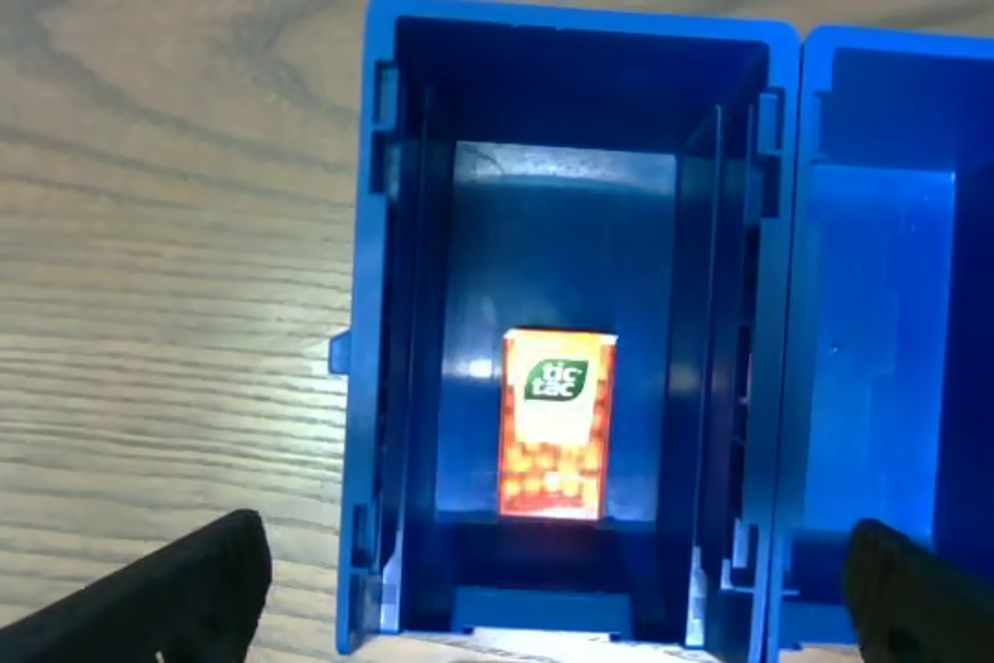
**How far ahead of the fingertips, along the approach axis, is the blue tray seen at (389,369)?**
4.9 centimetres.

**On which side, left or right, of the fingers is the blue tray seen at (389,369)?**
Left.

